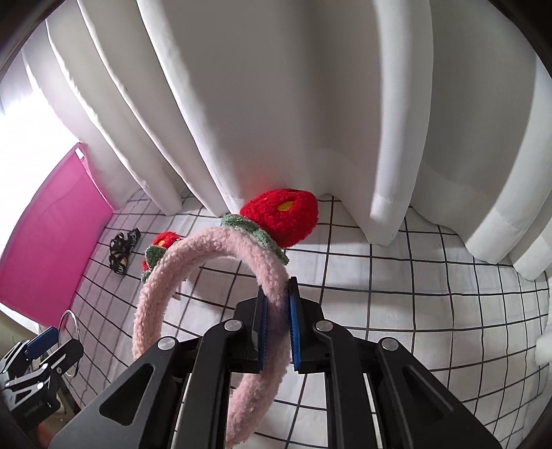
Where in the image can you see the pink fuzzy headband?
(207, 256)

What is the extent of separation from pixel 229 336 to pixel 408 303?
17.9 centimetres

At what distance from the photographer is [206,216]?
0.293 m

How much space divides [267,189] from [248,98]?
3.73 inches

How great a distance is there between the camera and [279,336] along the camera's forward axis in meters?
0.093

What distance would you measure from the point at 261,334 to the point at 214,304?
0.153 metres

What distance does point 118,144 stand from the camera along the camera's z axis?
0.671 feet

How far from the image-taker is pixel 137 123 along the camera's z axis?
0.226m

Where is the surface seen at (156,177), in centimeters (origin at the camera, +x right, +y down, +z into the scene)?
(-17.4, -8.3, 26.5)

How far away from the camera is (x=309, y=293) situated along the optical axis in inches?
7.90

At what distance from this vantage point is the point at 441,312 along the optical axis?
15.4cm

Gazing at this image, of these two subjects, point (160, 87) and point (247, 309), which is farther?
point (160, 87)

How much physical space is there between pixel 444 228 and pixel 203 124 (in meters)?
0.287

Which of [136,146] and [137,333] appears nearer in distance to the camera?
[137,333]

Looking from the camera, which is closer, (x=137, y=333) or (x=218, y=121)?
(x=137, y=333)

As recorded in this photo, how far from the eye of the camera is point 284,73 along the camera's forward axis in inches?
5.23

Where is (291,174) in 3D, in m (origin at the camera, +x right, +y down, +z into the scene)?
(0.014, -0.060, 0.206)

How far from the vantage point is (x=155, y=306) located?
0.383 ft
